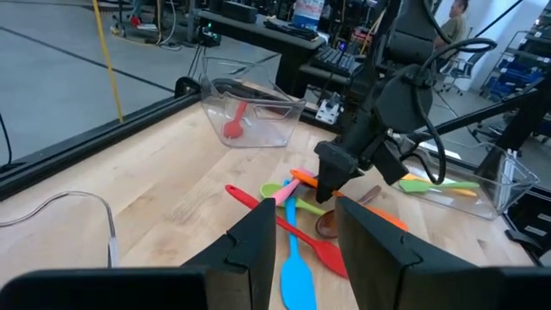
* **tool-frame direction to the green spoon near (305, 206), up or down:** down
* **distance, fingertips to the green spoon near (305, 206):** 320 millimetres
